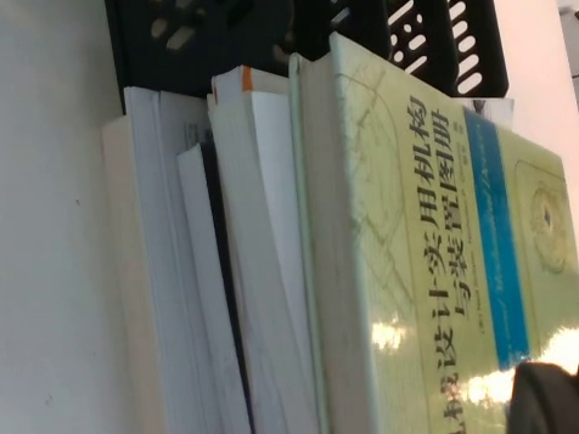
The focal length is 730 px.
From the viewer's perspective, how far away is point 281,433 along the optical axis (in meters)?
0.276

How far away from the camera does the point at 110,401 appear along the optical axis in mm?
330

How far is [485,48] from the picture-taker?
477 mm

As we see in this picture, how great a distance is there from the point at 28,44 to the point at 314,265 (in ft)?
0.579

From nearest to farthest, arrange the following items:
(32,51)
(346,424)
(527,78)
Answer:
(346,424) < (32,51) < (527,78)

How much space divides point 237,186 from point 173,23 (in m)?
0.111

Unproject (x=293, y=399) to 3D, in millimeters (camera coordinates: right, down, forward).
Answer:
(2, 68, 272)

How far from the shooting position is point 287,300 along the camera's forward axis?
0.271 metres

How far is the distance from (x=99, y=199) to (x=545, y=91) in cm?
73.9

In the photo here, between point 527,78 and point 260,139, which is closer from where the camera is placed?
point 260,139

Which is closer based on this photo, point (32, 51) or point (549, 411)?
point (549, 411)

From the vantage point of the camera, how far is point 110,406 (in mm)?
329

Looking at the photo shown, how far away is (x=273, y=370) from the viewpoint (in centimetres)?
27.8

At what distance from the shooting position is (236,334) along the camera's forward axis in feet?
0.975

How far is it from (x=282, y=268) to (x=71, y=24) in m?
0.183

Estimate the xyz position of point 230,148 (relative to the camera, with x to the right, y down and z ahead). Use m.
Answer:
(-0.023, -0.026, 0.282)

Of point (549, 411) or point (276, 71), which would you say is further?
point (276, 71)

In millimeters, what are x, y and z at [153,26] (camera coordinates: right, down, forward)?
(-65, -92, 357)

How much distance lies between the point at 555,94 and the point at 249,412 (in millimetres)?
814

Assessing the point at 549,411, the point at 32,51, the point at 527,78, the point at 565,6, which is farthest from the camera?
the point at 565,6

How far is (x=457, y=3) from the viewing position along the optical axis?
0.488 metres

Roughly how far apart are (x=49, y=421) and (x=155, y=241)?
0.086m

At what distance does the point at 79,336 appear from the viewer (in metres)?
0.326
